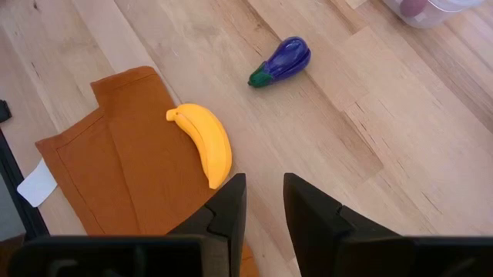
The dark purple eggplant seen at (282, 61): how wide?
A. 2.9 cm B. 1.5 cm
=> A. 2.9 cm
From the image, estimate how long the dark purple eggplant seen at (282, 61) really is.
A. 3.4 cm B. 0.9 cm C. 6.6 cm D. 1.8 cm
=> C. 6.6 cm
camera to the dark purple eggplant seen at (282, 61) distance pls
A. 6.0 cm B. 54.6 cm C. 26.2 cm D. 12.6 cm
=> C. 26.2 cm
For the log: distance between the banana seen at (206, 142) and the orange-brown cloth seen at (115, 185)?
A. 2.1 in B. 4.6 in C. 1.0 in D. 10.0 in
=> B. 4.6 in
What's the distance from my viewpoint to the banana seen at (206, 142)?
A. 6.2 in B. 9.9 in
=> B. 9.9 in
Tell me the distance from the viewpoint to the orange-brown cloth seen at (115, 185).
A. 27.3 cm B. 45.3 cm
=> A. 27.3 cm
